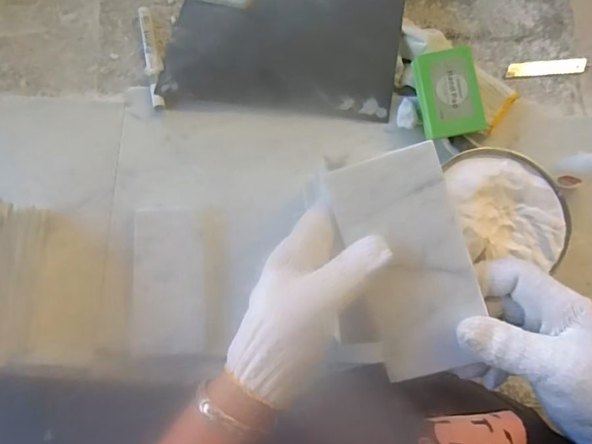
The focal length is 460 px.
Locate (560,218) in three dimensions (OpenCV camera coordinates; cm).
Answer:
(27.4, -0.6, 49.5)

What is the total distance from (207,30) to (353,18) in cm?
17.3

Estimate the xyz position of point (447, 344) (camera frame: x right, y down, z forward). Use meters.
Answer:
(0.101, 0.080, 0.325)

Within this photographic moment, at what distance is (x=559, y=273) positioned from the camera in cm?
53.1

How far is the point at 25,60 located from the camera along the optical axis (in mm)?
558

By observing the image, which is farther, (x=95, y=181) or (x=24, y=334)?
(x=95, y=181)

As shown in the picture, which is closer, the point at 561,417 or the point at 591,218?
the point at 561,417

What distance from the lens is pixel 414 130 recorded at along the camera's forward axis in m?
0.524

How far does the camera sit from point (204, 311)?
510 mm

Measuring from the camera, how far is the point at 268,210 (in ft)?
1.729

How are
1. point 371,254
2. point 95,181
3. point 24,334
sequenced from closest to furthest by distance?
point 371,254, point 24,334, point 95,181

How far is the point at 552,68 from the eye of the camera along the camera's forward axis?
564 millimetres

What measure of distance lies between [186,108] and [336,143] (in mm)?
181

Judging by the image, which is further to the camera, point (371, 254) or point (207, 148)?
point (207, 148)

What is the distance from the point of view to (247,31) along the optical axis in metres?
0.527

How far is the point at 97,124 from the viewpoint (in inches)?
21.25

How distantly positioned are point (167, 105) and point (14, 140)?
18.9cm

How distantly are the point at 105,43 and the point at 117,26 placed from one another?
27 millimetres

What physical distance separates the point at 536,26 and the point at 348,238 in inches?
17.41

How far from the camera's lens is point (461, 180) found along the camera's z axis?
19.77 inches

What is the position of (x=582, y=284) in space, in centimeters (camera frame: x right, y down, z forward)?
(31.7, 6.6, 53.7)

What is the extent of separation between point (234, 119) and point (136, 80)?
13.6cm

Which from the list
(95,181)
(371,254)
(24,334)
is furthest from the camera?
(95,181)
